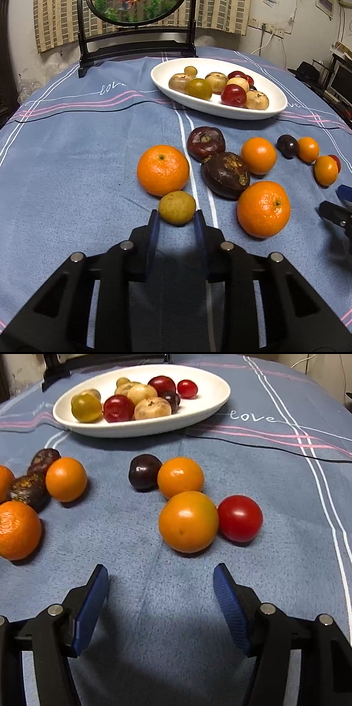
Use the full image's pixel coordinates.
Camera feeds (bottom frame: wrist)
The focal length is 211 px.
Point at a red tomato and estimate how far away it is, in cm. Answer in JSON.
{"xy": [240, 517], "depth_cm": 12.7}
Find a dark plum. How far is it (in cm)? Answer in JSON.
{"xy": [144, 475], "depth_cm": 16.7}
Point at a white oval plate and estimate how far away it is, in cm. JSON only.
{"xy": [130, 431], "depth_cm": 19.7}
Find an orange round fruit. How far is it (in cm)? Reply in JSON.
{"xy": [188, 521], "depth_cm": 11.9}
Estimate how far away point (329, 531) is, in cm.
13.7
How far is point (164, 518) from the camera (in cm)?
12.8
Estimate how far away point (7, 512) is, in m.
0.125
